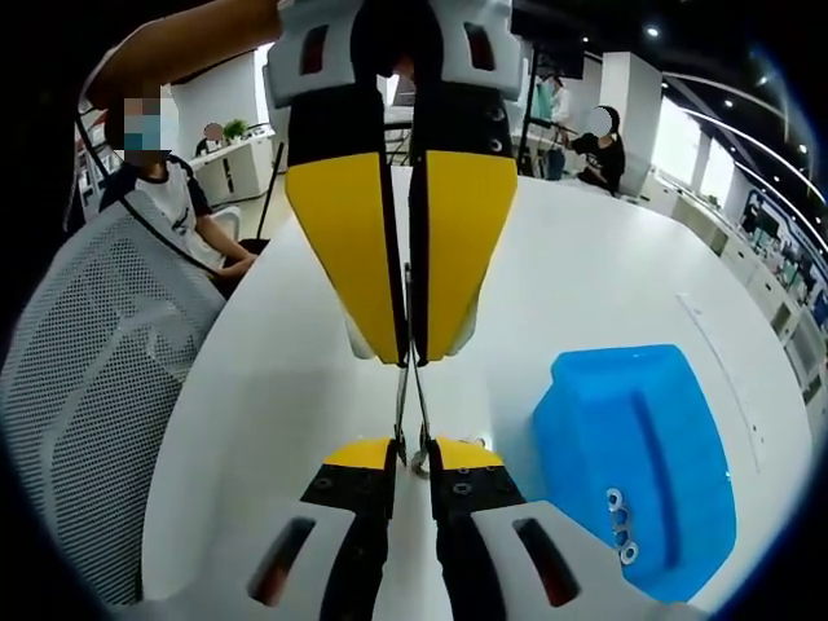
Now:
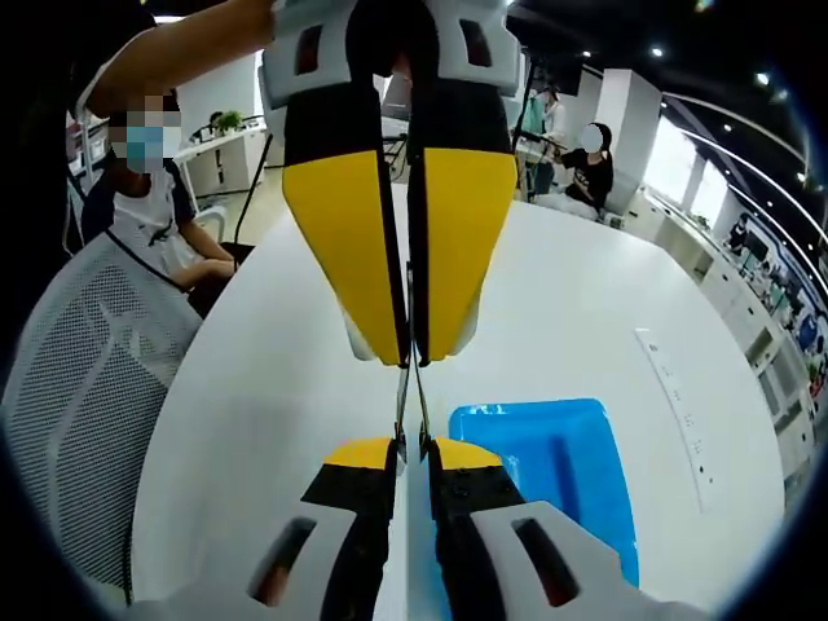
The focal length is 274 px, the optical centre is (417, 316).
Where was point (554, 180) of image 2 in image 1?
[565, 168]
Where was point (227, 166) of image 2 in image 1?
[235, 174]
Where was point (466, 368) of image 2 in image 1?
[533, 327]
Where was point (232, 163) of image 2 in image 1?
[240, 171]
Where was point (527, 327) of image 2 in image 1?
[581, 289]
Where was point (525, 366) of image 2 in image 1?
[589, 325]
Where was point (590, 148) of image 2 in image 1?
[599, 131]
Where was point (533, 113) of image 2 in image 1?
[541, 99]
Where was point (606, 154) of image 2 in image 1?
[615, 137]
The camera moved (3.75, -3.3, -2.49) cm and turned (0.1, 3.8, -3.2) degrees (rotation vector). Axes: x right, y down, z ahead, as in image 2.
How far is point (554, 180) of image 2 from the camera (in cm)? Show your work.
In image 1: (565, 168)
Lens distortion: too large to triangulate
Depth ≈ 213.8 cm
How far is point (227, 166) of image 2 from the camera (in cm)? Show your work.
In image 1: (235, 174)
Lens distortion: too large to triangulate
Depth ≈ 228.7 cm
